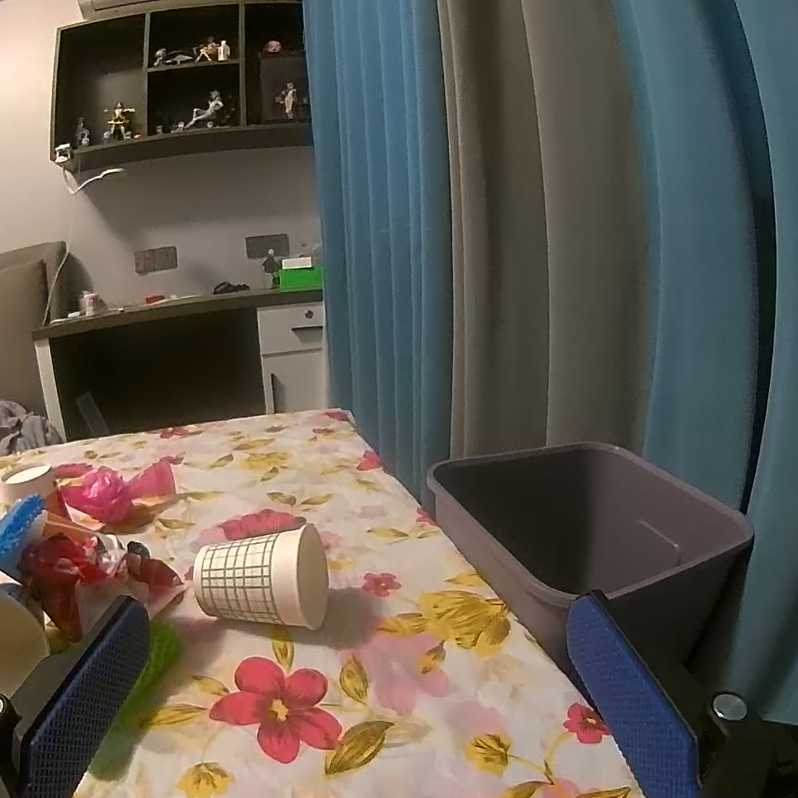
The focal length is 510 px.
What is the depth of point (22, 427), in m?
1.339
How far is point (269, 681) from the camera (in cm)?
27.9
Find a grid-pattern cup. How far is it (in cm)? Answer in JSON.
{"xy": [268, 574], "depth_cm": 30.1}
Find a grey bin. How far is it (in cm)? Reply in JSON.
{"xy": [587, 531], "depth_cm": 52.6}
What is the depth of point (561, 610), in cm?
27.4
